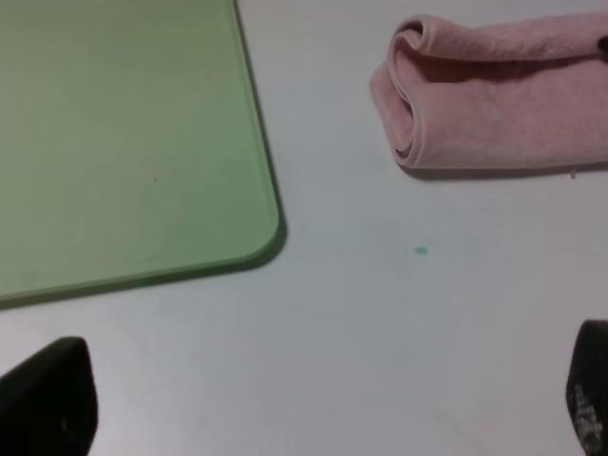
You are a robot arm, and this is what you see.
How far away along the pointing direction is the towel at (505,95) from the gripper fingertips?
around 29.5 cm

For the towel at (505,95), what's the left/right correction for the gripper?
13.1 cm right

